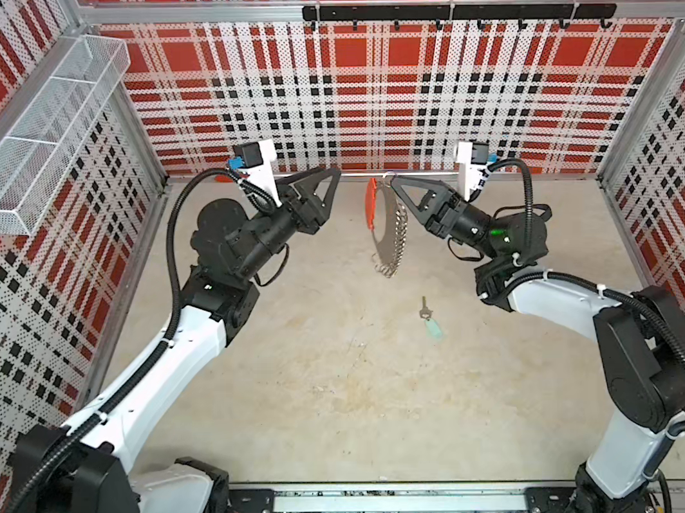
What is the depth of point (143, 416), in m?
0.455
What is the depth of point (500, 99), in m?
1.124
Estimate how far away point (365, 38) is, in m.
0.997
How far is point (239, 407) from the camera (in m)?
0.871
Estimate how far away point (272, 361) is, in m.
0.923
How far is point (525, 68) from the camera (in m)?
1.057
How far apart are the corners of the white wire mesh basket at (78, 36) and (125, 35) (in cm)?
8.0
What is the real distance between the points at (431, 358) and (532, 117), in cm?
64.7
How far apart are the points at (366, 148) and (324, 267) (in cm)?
36.5
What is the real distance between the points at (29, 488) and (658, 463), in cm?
65.3
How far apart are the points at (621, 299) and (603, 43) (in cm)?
69.8
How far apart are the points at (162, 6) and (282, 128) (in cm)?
37.8
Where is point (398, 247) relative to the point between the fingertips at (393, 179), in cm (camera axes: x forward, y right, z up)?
1.9, 0.9, -10.2
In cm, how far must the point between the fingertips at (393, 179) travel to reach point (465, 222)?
12.3
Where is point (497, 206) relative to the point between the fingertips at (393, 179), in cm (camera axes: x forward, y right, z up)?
-0.8, 15.2, -4.1
